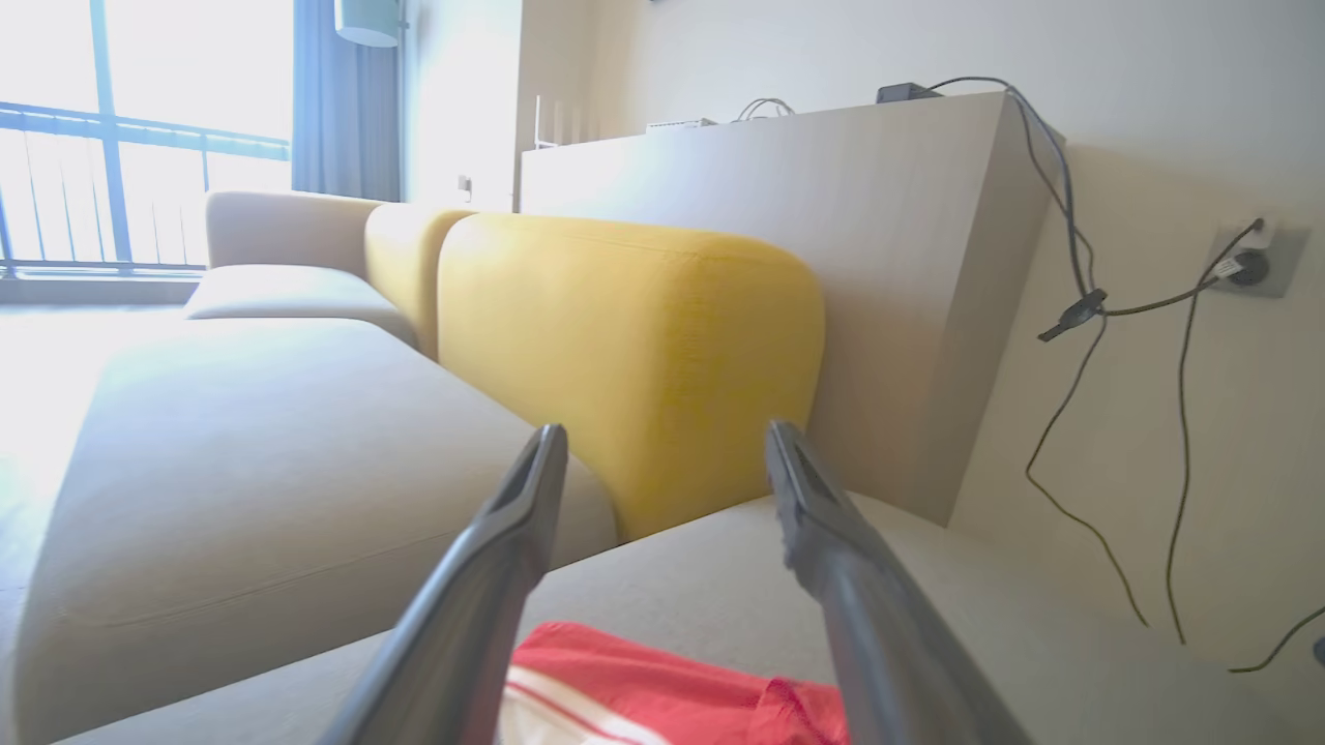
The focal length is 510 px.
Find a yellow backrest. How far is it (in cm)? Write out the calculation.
Pixel: (632, 332)
Endpoints: (612, 497), (638, 225)
Size in the image = sqrt((638 - 612)**2 + (497 - 225)**2) = 273 px
Physical size ~ 39.5 cm
Depth = focal length * physical size / size in the image = 510 * 39.5 / 273 = 73.8 cm
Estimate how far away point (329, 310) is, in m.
1.349
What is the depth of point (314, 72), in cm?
234.4
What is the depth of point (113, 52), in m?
1.987
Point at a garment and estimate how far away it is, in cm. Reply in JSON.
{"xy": [600, 691], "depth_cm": 29.3}
